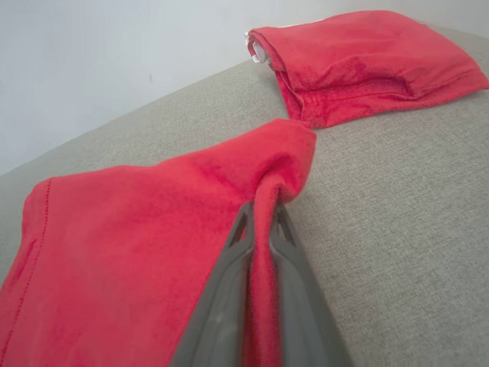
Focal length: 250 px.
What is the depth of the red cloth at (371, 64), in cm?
18.9
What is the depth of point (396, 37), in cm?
21.1
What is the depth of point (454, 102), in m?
0.185
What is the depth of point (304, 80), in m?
0.179
